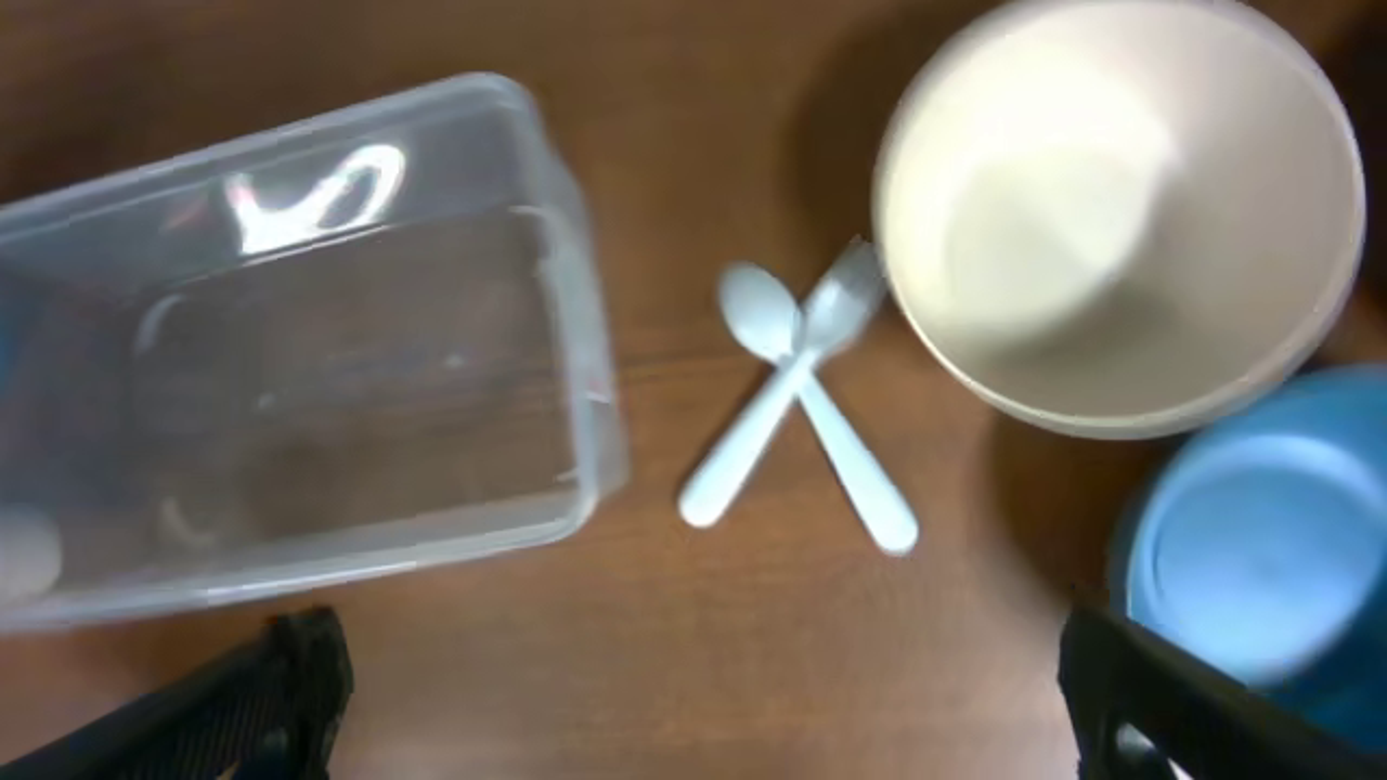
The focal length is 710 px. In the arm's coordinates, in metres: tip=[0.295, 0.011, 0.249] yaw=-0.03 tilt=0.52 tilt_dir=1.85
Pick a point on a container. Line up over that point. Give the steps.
Container: pixel (310, 397)
Where the gripper would land: (777, 490)
Offset right in the picture ~ -0.263 m
Offset up in the picture ~ 0.046 m
Picture right, in the arm's axes = (cos(yaw), sin(yaw)) = (cos(-0.03), sin(-0.03)) = (1.000, -0.030)
Picture up, in the arm's axes = (-sin(yaw), cos(yaw)) = (0.030, 1.000)
Move = offset right * picture right + offset up * picture up = -0.263 * (1.000, -0.030) + 0.046 * (0.030, 1.000) = (-0.262, 0.054) m
New position = tip + move = (0.295, 0.011) + (-0.262, 0.054) = (0.033, 0.065) m
Length of the move = sqrt((-0.262)**2 + 0.054**2) = 0.268 m
Lined up already (within 0.02 m)? 0.268 >= 0.02, so no
